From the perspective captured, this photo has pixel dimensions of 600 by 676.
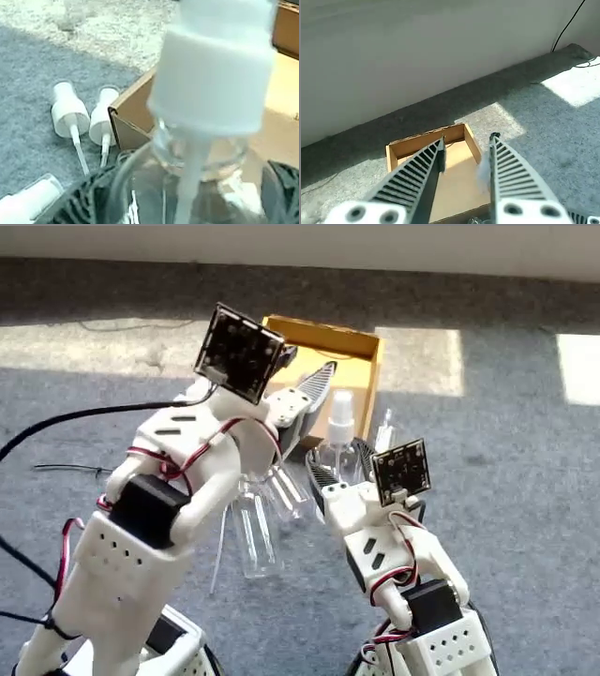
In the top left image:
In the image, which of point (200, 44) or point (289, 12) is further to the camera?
point (289, 12)

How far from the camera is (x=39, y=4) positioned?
0.438 m

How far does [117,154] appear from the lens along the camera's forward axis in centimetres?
29.5

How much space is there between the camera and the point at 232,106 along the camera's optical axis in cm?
8.1

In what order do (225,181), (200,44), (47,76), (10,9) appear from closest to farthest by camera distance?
(200,44) < (225,181) < (47,76) < (10,9)

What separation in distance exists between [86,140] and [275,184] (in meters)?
0.223

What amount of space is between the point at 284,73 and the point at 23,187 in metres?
0.195

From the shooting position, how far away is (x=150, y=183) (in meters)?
0.102

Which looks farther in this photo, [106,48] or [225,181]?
[106,48]

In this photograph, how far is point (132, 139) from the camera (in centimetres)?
27.4

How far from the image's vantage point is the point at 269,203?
101mm

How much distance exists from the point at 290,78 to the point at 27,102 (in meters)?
0.193

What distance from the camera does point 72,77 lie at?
0.363 metres

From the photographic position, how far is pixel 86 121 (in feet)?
1.035

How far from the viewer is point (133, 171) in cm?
10.6

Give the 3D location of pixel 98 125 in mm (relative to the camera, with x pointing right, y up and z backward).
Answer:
(-31, -8, -298)

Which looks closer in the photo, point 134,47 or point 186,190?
point 186,190

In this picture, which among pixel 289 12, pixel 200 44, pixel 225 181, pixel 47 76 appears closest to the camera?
pixel 200 44

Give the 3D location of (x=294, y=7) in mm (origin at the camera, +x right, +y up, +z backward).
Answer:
(107, 77, -329)

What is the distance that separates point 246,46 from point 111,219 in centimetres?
5.0

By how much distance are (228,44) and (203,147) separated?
0.023 m

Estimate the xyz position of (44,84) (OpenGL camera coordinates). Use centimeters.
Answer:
(-7.8, 2.1, -36.1)

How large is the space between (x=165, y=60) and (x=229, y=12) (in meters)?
0.015
